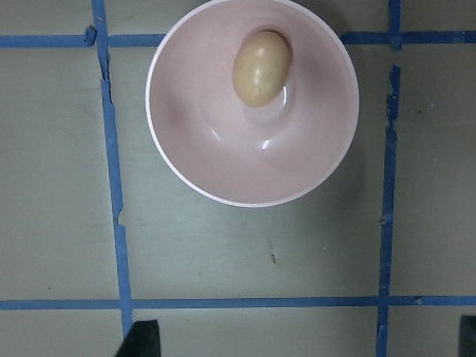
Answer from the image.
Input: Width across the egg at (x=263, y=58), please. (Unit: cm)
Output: 4.0
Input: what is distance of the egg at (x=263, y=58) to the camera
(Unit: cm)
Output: 35.3
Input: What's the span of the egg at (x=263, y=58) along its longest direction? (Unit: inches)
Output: 2.2
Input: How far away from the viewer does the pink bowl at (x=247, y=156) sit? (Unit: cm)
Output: 39.8
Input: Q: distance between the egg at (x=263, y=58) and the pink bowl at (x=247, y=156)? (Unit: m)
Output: 0.085
